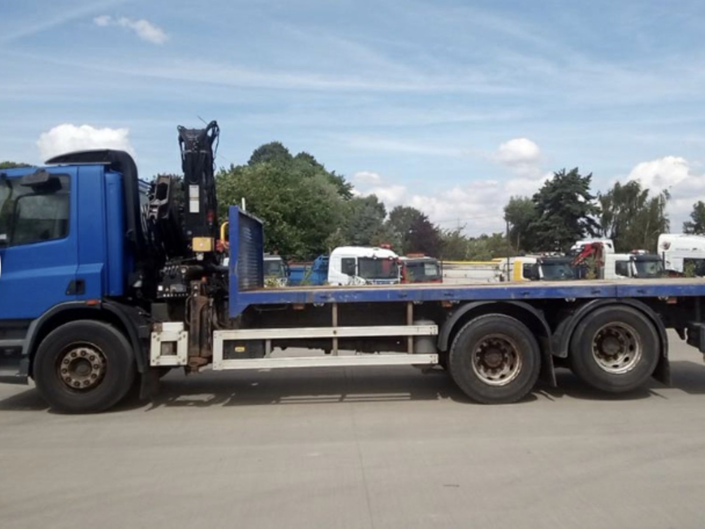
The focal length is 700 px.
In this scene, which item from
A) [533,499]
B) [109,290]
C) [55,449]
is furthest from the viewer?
[109,290]

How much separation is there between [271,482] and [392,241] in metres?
56.4

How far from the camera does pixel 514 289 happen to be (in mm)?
8849

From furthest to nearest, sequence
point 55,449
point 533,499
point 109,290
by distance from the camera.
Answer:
point 109,290, point 55,449, point 533,499

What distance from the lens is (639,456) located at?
6404 mm

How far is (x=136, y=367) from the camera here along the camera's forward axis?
869cm

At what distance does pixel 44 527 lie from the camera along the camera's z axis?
5.05 meters

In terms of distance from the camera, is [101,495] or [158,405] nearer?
[101,495]

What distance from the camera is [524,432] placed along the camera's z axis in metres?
7.37

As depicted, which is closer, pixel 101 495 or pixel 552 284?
pixel 101 495

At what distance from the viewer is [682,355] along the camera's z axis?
12.9 m

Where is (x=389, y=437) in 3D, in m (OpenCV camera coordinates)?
(0.38, 1.80, 7.28)

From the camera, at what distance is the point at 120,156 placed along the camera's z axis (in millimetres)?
9023

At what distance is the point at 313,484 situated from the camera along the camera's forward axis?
5838mm

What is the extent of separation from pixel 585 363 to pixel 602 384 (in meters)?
0.35

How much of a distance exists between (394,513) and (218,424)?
3.50m

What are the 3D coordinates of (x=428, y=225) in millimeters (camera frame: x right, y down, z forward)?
(6439, -3291, 59044)

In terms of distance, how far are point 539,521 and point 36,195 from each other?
22.9ft

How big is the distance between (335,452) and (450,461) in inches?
44.3

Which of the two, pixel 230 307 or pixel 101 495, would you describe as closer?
pixel 101 495

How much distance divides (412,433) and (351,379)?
136 inches

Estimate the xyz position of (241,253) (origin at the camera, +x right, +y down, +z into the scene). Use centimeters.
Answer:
(-140, -13, 887)

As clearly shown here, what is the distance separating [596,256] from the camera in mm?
23812
